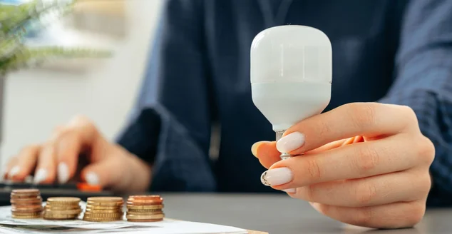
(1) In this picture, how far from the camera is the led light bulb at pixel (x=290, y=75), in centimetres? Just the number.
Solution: 45.7
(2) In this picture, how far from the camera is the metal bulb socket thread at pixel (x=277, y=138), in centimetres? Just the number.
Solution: 49.4
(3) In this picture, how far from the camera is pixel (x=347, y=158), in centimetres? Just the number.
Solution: 49.5
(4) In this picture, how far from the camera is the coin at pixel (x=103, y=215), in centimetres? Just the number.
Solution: 50.8
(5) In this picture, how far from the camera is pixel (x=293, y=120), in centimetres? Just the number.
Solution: 48.1
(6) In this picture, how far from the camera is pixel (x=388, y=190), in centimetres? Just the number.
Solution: 51.3
